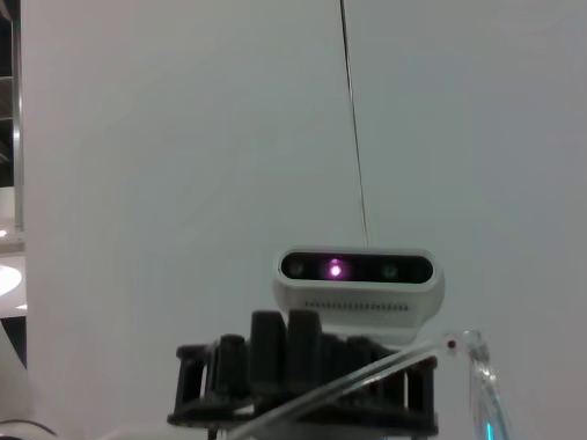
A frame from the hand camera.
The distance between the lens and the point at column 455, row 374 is 79.8 cm.
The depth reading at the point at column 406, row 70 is 85.9 cm.
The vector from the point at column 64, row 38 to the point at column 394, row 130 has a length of 41.6 cm.
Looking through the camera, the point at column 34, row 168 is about 86.5 cm away.
